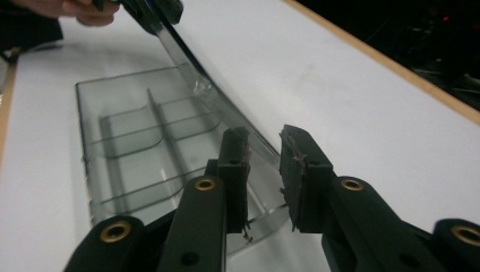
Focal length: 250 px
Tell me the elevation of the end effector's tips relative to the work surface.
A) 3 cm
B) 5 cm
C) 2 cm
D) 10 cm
D
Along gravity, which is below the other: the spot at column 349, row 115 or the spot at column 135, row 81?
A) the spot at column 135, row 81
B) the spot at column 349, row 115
B
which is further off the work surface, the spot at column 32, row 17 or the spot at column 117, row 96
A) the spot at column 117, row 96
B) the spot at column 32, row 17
B
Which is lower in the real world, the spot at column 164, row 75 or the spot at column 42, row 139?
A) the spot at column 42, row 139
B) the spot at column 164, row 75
A
